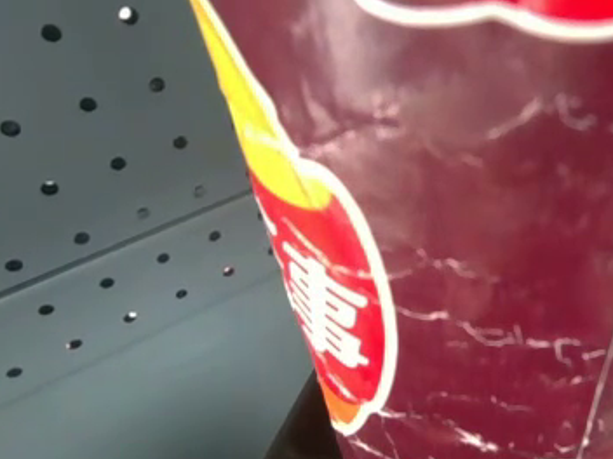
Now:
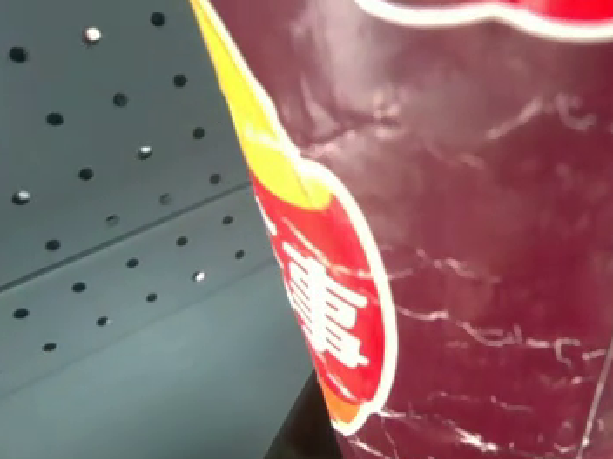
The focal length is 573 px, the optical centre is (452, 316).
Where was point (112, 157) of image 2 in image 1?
[145, 146]
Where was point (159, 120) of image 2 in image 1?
[195, 109]
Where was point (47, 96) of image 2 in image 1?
[79, 80]
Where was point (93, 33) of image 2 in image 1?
[124, 14]
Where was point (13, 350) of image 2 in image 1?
[37, 347]
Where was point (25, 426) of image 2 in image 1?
[48, 428]
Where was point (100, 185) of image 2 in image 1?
[131, 176]
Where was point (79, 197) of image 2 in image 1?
[109, 188]
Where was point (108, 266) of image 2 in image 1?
[138, 261]
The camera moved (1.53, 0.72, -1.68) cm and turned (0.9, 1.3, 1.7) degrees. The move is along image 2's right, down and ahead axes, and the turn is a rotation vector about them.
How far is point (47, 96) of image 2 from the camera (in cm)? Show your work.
Match in image 1: (79, 80)
Lens distortion: small
With the camera's turn undone = (79, 80) rotated by (-0.9, -1.3, -1.7) degrees = (56, 98)
Disparity in x = 56 - 47 = 9 px, too small to triangulate
Estimated depth: about 20.5 cm
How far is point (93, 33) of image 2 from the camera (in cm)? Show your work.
Match in image 1: (124, 14)
Lens distortion: small
With the camera's turn undone = (124, 14) rotated by (-0.9, -1.3, -1.7) degrees = (100, 31)
Disparity in x = 100 - 93 = 7 px, too small to triangulate
Estimated depth: about 20.4 cm
